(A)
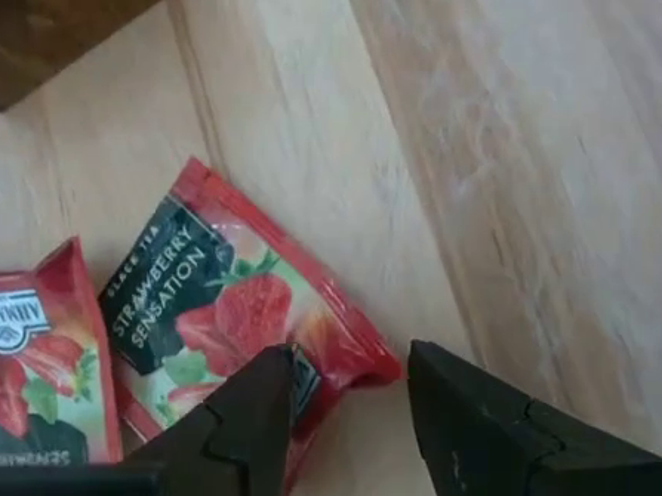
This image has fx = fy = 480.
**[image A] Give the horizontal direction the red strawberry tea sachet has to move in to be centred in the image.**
right

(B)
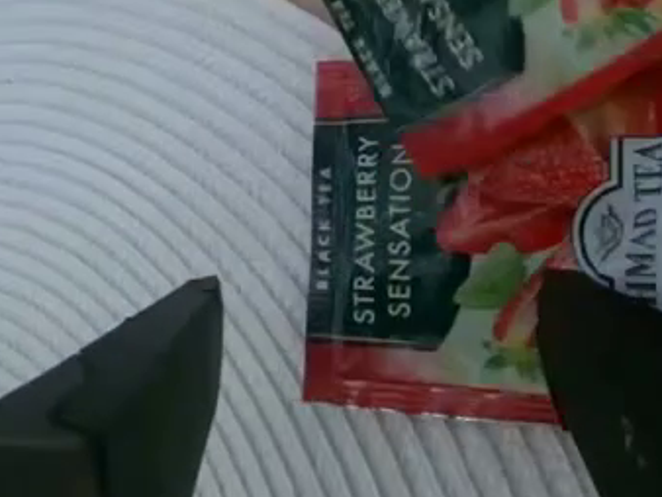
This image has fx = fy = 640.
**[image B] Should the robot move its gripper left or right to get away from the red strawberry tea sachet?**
left

